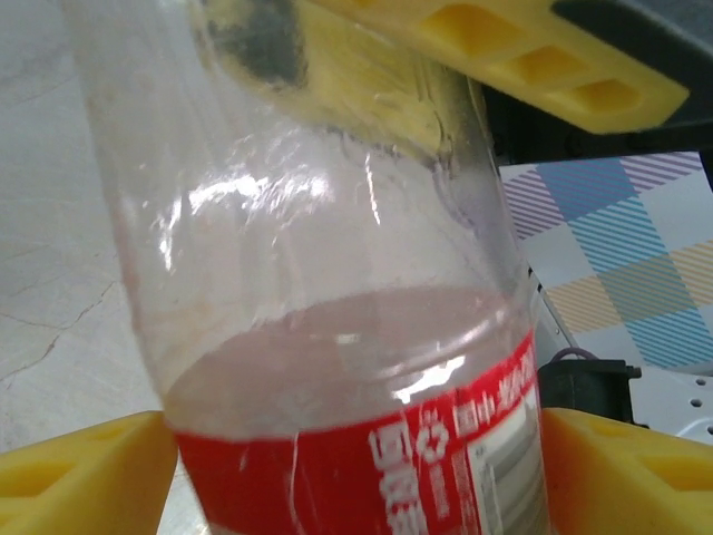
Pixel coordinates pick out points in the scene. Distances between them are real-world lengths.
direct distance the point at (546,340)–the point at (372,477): 60.5 centimeters
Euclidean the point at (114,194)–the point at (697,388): 39.8 centimeters
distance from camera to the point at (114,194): 25.2 centimeters
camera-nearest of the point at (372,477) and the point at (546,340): the point at (372,477)
